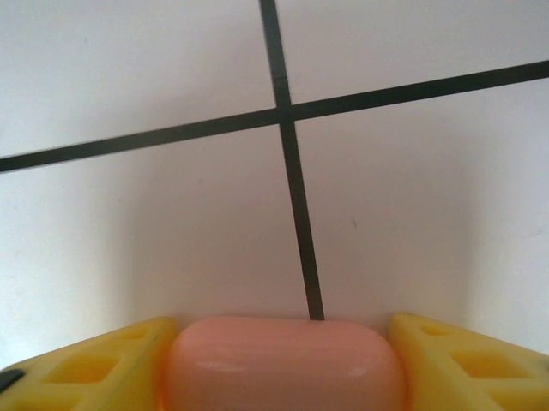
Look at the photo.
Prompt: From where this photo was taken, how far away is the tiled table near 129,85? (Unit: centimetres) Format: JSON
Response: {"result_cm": 8}

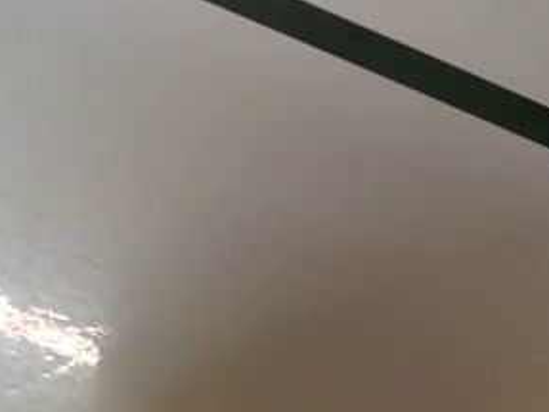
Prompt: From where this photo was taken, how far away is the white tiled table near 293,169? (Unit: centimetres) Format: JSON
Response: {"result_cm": 8}

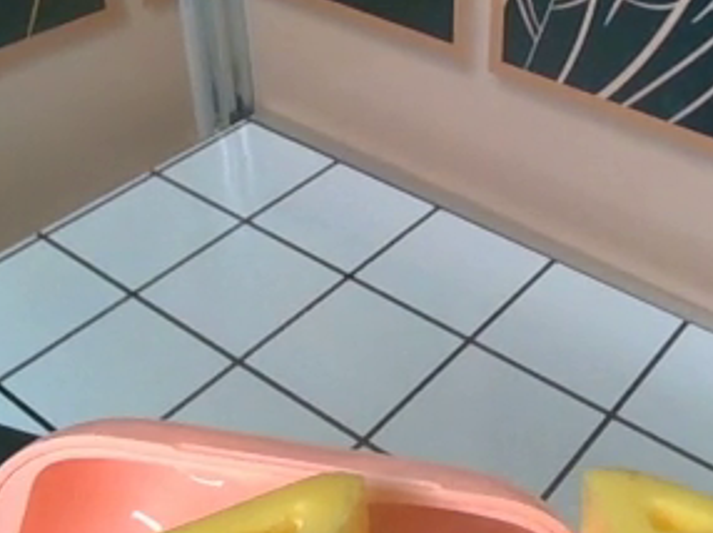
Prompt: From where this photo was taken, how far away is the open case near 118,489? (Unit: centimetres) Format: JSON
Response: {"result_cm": 10}

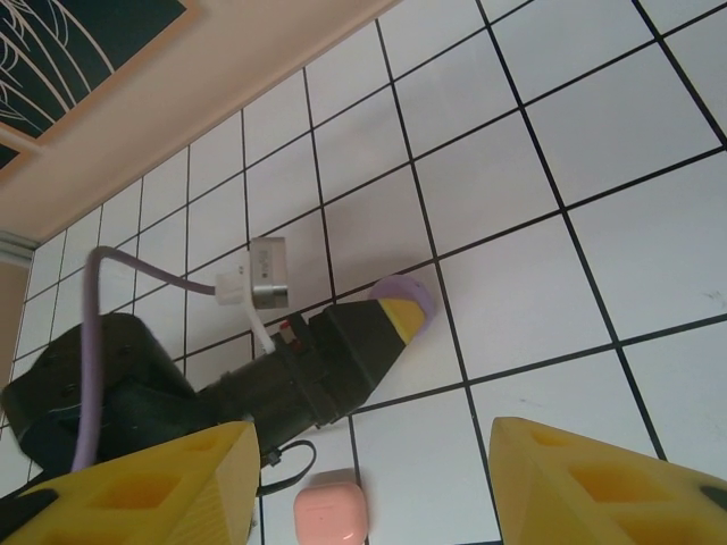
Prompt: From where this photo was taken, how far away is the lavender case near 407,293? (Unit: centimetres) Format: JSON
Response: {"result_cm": 32}

